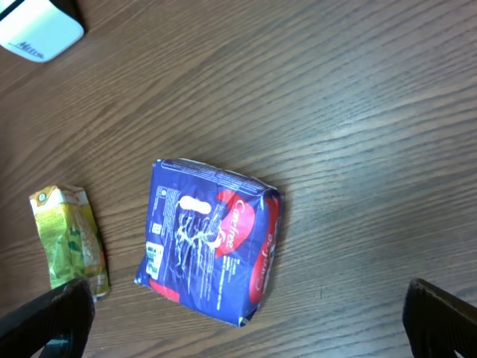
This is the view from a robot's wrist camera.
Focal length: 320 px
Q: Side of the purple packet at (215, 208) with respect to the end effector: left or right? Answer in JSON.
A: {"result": "left"}
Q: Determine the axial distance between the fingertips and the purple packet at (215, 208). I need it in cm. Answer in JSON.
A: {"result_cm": 16.8}
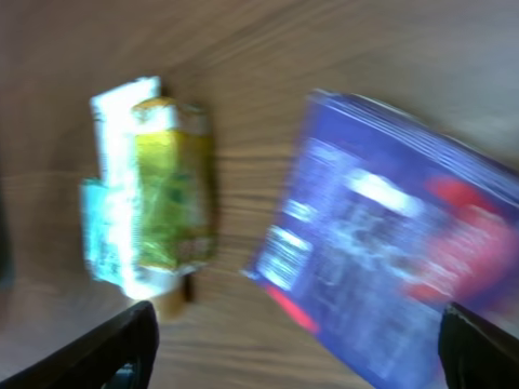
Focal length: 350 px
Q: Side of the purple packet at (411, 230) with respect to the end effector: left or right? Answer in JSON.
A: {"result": "right"}
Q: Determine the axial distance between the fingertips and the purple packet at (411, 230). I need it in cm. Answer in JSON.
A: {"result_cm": 6.4}
